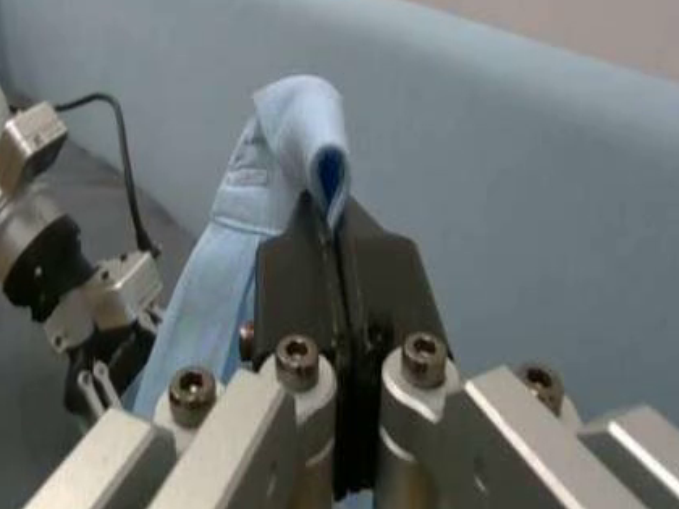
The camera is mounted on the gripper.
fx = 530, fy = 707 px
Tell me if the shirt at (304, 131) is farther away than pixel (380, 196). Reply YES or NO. NO
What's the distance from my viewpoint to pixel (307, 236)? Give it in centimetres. 13.6 centimetres
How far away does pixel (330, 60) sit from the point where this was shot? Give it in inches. 27.7 inches
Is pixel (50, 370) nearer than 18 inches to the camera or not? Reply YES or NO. NO
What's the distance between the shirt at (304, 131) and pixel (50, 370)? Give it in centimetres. 53.7 centimetres
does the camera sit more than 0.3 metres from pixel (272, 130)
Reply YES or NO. NO
